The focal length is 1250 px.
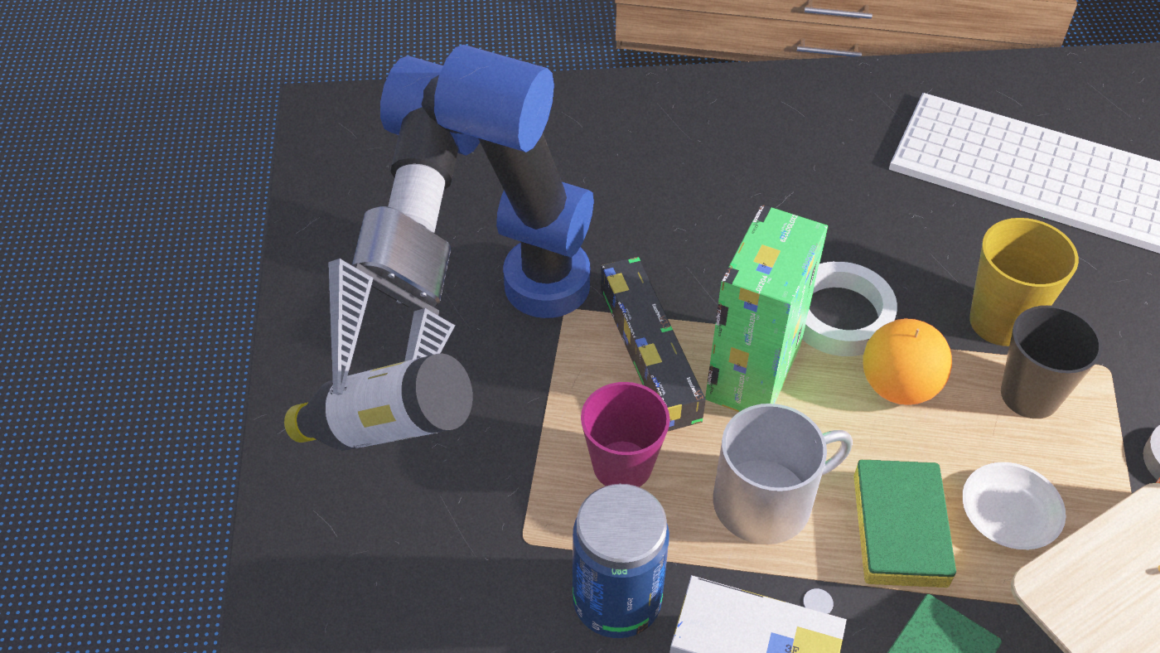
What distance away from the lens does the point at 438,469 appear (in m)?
1.136

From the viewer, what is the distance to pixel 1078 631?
3.129ft

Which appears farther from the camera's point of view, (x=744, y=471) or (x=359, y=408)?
(x=744, y=471)

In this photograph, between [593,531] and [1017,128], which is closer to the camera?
[593,531]

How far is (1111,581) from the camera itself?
98.1 cm

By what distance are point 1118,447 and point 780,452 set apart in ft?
1.046

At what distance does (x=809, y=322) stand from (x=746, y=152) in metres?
0.272

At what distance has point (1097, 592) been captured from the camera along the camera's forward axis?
0.975 metres

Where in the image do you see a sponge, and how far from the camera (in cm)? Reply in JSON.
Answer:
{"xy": [903, 524], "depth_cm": 107.1}

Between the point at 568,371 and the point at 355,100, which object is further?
the point at 355,100

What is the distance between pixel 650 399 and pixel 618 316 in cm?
14.6

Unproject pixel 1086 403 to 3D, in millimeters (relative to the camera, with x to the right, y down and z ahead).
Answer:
(480, 73, 1184)

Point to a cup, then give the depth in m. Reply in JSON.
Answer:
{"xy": [624, 430], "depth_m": 1.140}

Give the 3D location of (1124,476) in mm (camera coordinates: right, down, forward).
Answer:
(494, 136, 1133)

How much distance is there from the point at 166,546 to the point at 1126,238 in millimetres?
1477

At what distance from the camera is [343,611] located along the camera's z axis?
3.435ft

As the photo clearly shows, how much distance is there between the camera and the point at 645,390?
1099 millimetres

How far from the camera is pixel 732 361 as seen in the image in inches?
44.30

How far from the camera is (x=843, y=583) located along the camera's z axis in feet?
3.494
